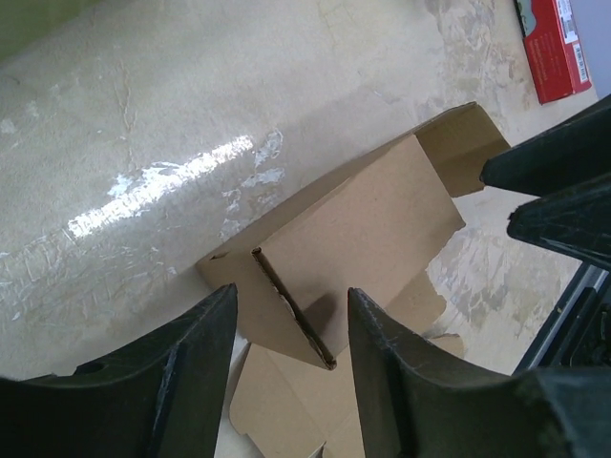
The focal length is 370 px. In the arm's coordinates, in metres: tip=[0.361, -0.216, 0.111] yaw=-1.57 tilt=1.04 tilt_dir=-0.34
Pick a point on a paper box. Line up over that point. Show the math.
Paper box: at (368, 226)
Where the gripper would land: (291, 293)
Offset right in the picture ~ 0.037 m
Offset up in the picture ~ 0.029 m
Picture right, in the arm's axes = (cos(yaw), sin(yaw)) = (cos(-1.57), sin(-1.57)) = (0.001, -1.000)
Picture up, in the arm's axes = (-sin(yaw), cos(yaw)) = (1.000, 0.001)
Move = offset right * picture right + offset up * picture up = 0.037 * (0.001, -1.000) + 0.029 * (1.000, 0.001) = (0.029, -0.037) m
Target = tip + move = (0.361, -0.216) + (0.029, -0.037) = (0.390, -0.253) m
Length of the move = sqrt(0.029**2 + (-0.037)**2) = 0.047 m
Lined up already (within 0.02 m)? 0.047 >= 0.02, so no
